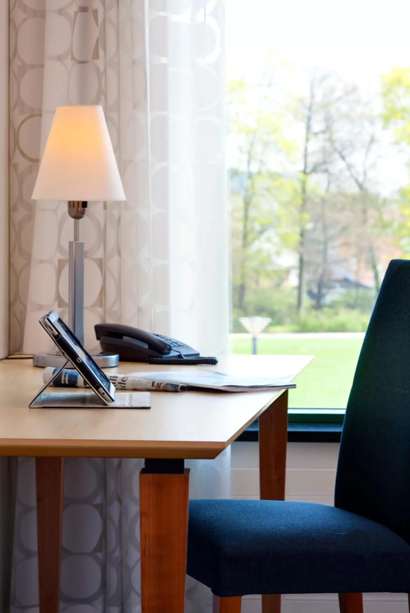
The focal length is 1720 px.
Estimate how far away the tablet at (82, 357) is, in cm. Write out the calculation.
Opposite edges: (42, 316), (110, 403)
Actual size across the line of sight ≈ 19.7 cm
Size in pixels = √((110 − 42)² + (403 − 316)²) = 110 px
Distance = focal length × actual size ÷ size in pixels = 1720 × 19.7 ÷ 110 = 308.0 cm
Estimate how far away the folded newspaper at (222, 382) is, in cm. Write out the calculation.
Opposite edges: (129, 375), (295, 387)
Actual size across the line of sight ≈ 32.1 cm
Size in pixels = √((295 − 129)² + (387 − 375)²) = 166 px
Distance = focal length × actual size ÷ size in pixels = 1720 × 32.1 ÷ 166 = 332.6 cm
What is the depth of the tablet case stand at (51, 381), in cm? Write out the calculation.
Opposite edges: (68, 360), (28, 406)
Actual size across the line of sight ≈ 10.9 cm
Size in pixels = √((68 − 28)² + (406 − 360)²) = 61 px
Distance = focal length × actual size ÷ size in pixels = 1720 × 10.9 ÷ 61 = 307.3 cm
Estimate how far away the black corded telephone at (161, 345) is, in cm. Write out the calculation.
Opposite edges: (95, 334), (217, 361)
Actual size across the line of sight ≈ 26.7 cm
Size in pixels = √((217 − 95)² + (361 − 334)²) = 125 px
Distance = focal length × actual size ÷ size in pixels = 1720 × 26.7 ÷ 125 = 367.4 cm
